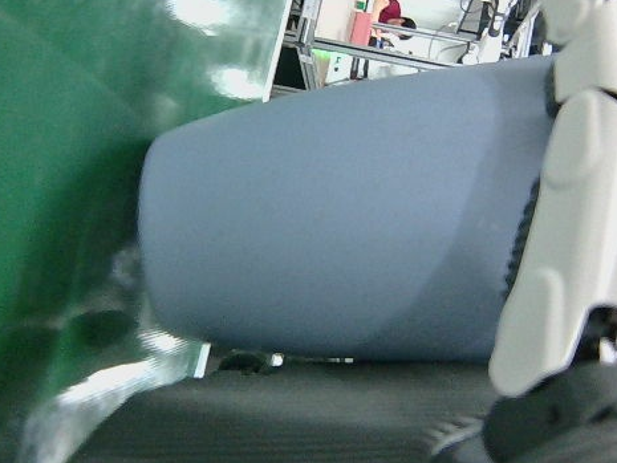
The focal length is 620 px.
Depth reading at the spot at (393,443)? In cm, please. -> 7.9 centimetres
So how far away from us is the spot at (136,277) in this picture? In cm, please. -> 17.5 centimetres
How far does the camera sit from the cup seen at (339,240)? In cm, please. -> 11.5 centimetres
